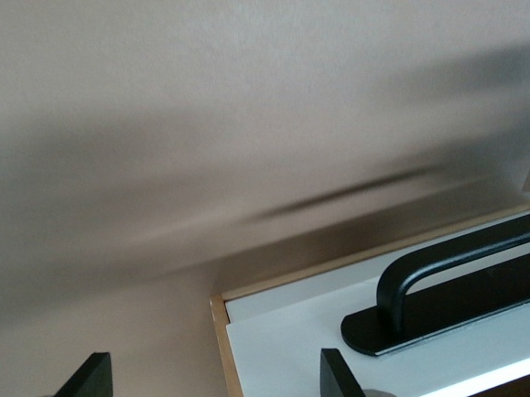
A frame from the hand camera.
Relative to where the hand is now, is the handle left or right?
right
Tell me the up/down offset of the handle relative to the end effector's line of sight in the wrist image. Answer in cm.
up by 4.1
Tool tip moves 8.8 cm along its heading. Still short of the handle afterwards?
no
